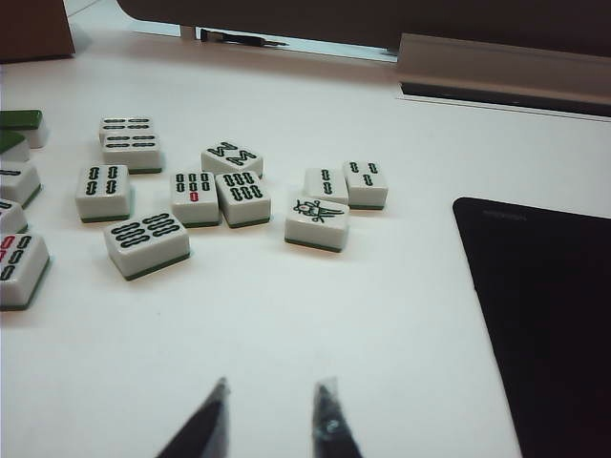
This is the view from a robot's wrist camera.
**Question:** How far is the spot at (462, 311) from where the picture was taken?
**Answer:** Around 11.2 inches

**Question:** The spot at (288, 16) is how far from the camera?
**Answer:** Around 25.7 inches

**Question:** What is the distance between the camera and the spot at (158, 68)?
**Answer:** Around 22.5 inches

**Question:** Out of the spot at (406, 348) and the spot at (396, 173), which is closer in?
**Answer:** The spot at (406, 348)

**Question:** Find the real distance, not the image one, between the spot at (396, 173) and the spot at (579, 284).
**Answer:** Around 7.1 inches

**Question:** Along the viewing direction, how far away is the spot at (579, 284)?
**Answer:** Around 12.4 inches

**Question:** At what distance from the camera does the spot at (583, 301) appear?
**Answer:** Around 11.9 inches

